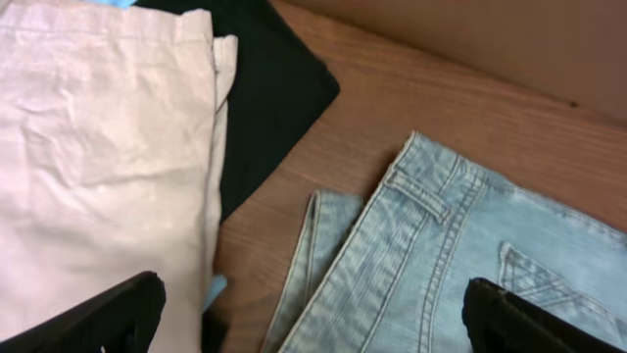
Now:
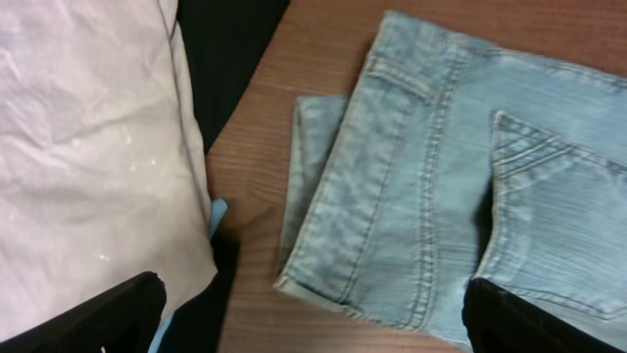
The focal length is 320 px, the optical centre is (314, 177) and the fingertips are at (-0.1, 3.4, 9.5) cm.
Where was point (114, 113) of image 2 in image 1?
[146, 169]
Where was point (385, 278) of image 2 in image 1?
out of view
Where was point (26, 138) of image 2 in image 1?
[57, 175]
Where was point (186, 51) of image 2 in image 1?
[227, 127]
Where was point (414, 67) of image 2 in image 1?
[431, 186]
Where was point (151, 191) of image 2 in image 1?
[157, 254]
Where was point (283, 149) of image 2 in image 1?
[294, 237]
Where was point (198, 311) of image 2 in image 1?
out of view
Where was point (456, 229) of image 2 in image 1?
out of view
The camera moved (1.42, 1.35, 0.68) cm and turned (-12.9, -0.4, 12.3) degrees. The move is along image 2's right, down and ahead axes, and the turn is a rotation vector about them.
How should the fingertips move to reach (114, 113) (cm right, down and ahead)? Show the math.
Match in image 1: (146, 169)
Lens distortion: small, but the parallax is too slight for a reliable depth
Estimated depth ≈ 21.1 cm
Right of the camera ≈ -13.4 cm
Down from the camera ≈ -4.3 cm
Offset = (right, down, depth) - fingertips = (-13.4, -4.3, 21.1) - (-0.1, 3.4, 9.5) = (-13.3, -7.7, 11.6) cm
If I closed now, would that point be between the fingertips? no
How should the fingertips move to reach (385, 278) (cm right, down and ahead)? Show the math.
Match in image 1: out of view, so can't triangulate
Estimated depth ≈ 22.9 cm
Right of the camera = (x - centre x) * depth / focal length = (385 - 314) * 22.9 / 320 = 5.1 cm
Down from the camera = (y - centre y) * depth / focal length = (278 - 177) * 22.9 / 320 = 7.2 cm
Offset = (right, down, depth) - fingertips = (5.1, 7.2, 22.9) - (-0.1, 3.4, 9.5) = (5.2, 3.8, 13.4) cm
If I closed now, would that point be between the fingertips? no
